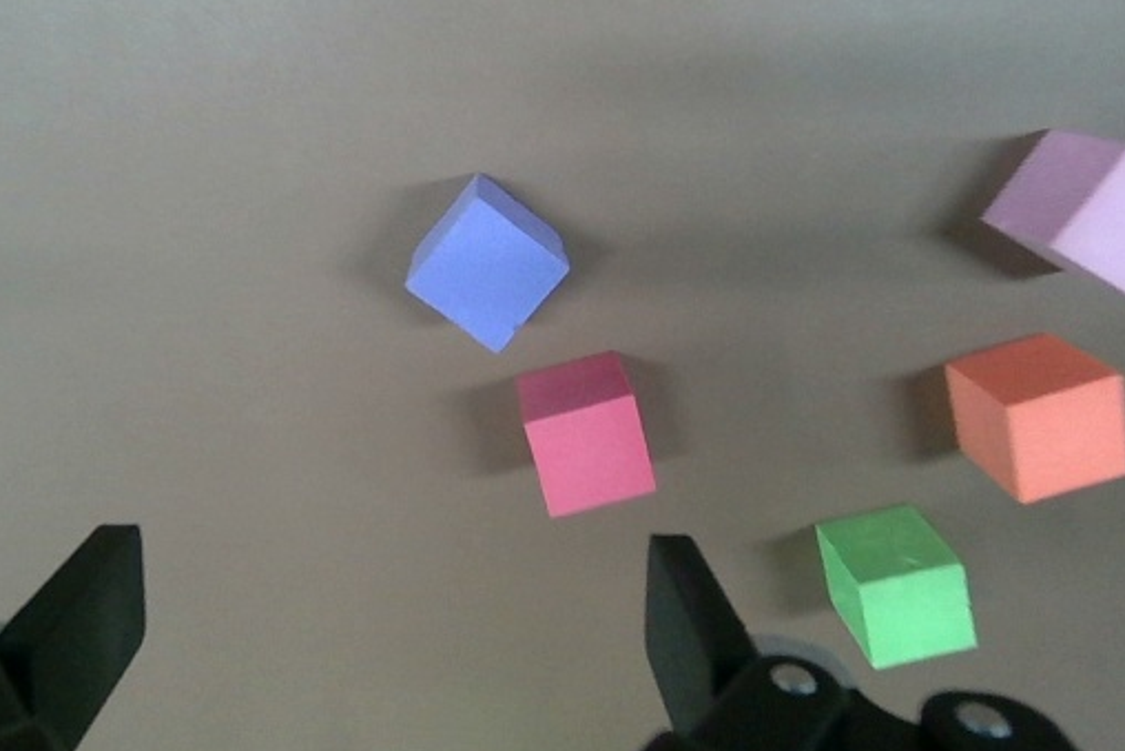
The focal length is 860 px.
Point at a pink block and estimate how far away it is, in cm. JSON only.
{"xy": [579, 404], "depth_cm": 45.4}
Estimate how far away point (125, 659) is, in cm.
14.3
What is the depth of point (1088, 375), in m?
0.454
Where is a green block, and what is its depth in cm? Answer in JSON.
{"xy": [898, 588], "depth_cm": 47.9}
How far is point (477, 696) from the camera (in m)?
0.572
